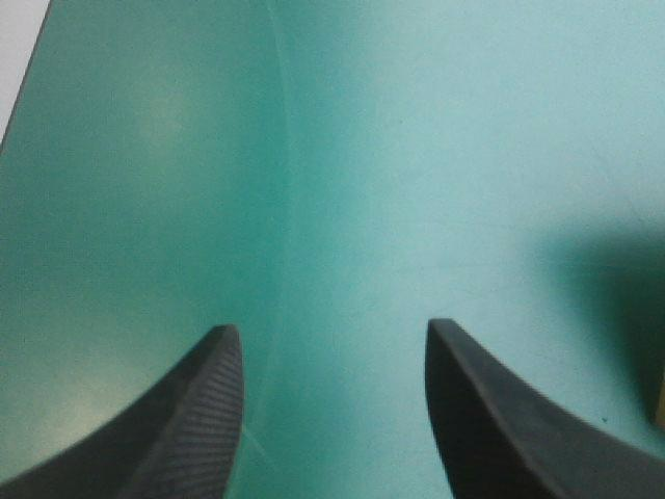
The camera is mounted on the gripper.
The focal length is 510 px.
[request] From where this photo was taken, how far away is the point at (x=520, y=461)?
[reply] Somewhere near 2.6 in.
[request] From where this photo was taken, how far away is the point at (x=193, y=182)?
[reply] Somewhere near 13.1 in.
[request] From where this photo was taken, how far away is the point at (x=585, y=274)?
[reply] Somewhere near 12.3 in.
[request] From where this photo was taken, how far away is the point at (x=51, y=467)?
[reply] Somewhere near 2.6 in.
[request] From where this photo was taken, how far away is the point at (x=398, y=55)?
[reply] Somewhere near 14.2 in.
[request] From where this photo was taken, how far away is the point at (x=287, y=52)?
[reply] Somewhere near 14.3 in.
